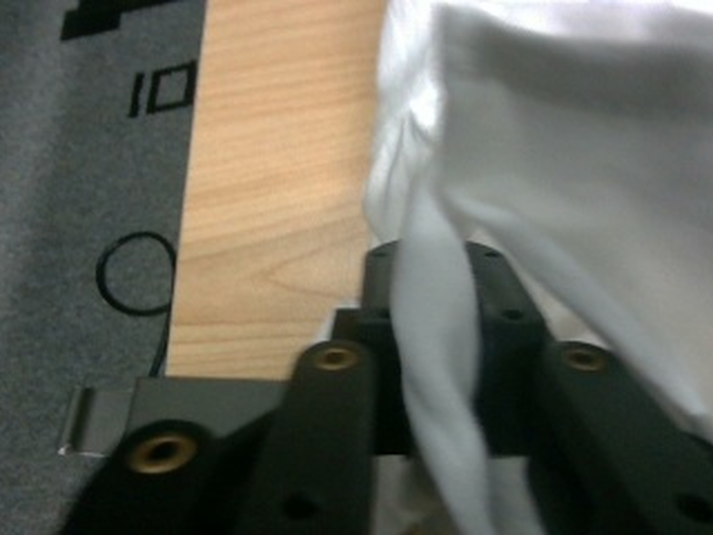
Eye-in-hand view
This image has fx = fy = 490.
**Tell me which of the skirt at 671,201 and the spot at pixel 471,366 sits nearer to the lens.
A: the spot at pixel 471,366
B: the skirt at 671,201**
A

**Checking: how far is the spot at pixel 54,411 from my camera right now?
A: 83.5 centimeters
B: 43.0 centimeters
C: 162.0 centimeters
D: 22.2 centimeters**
A

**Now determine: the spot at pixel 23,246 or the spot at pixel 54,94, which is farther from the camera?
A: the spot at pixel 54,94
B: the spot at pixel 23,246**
A

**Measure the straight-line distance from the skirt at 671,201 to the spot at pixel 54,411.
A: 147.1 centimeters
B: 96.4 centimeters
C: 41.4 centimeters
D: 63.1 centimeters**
B

